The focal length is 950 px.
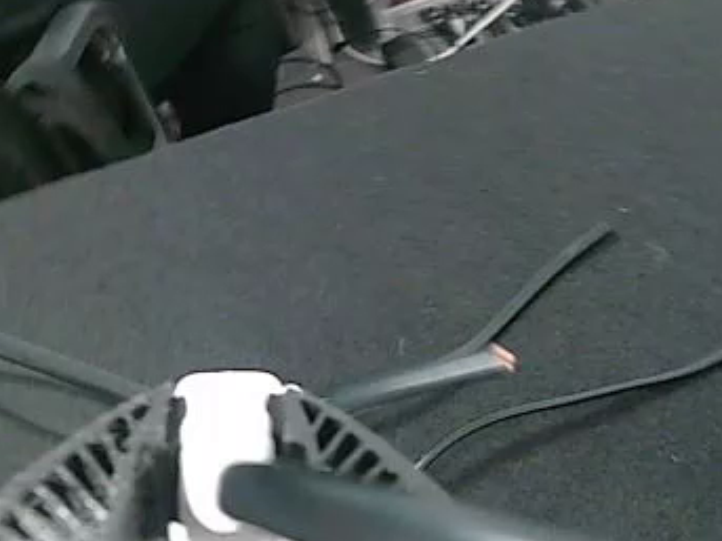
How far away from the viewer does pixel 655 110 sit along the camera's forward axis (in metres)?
0.381

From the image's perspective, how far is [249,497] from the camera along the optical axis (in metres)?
0.110

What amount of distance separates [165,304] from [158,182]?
7.5cm

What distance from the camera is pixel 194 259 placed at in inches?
15.62

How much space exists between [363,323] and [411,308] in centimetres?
1.9

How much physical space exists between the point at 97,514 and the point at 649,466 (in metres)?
0.224

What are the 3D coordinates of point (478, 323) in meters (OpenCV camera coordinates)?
(0.041, 0.018, 0.341)

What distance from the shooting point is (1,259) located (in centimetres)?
42.9

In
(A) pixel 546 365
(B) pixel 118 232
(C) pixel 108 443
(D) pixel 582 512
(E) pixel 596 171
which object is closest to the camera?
(C) pixel 108 443

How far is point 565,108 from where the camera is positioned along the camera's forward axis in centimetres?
39.6

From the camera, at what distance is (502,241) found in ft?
1.184

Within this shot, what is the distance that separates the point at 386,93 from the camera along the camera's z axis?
43.1cm

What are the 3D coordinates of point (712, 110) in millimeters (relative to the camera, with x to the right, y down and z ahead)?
(131, -60, 374)

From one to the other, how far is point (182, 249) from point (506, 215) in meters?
0.136

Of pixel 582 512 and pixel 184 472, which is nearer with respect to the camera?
pixel 184 472

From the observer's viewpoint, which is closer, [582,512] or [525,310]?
[582,512]

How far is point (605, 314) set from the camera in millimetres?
330

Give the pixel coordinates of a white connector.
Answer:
(219, 495)
